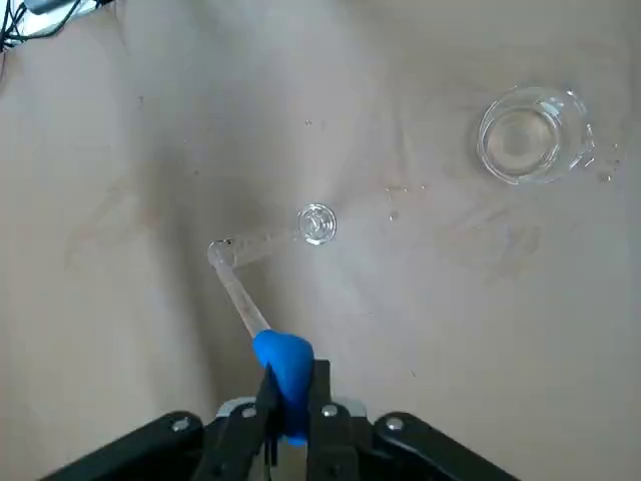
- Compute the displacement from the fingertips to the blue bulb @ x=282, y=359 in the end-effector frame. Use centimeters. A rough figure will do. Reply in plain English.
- To land the fingertips on the blue bulb @ x=282, y=359, translate the gripper 1 centimetre left, 2 centimetres up and 2 centimetres back.
